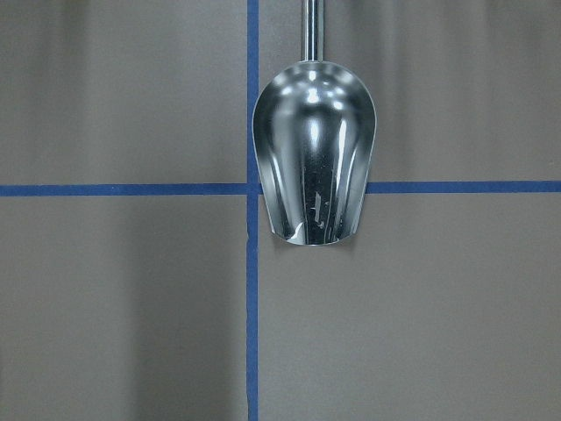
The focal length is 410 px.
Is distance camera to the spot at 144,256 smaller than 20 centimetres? No.
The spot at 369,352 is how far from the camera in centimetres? 34.8
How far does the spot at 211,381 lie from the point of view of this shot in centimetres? 35.1
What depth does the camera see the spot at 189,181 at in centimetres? 35.6
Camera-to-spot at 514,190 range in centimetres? 34.8
